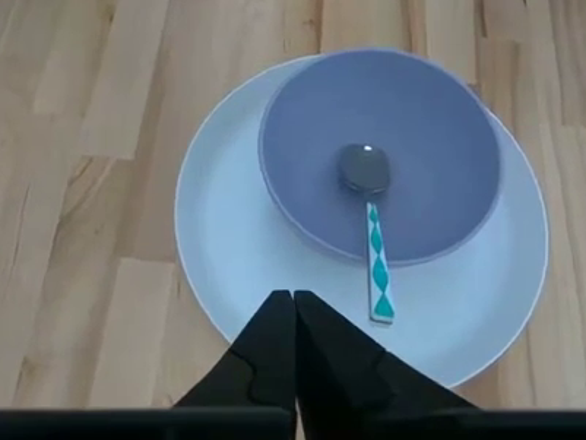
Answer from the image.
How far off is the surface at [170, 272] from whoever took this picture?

That's 336mm.

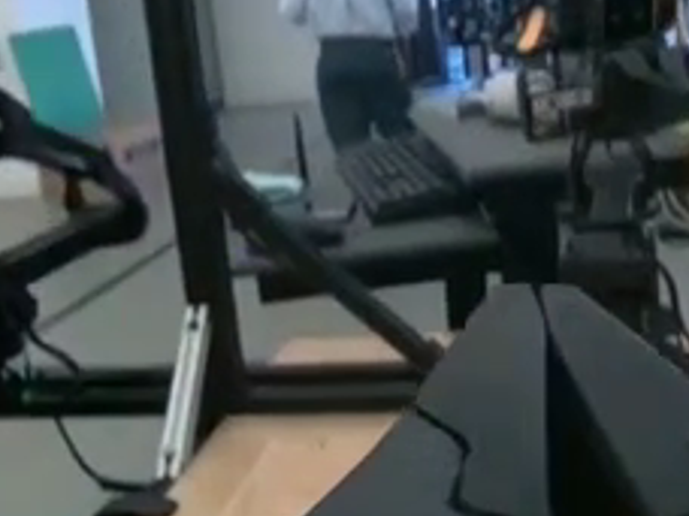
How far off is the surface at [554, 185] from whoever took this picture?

That's 1130mm.

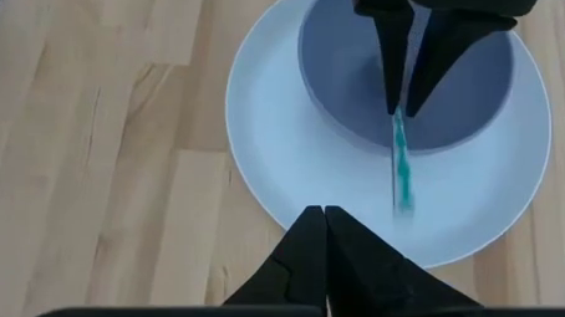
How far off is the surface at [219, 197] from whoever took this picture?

That's 332mm.

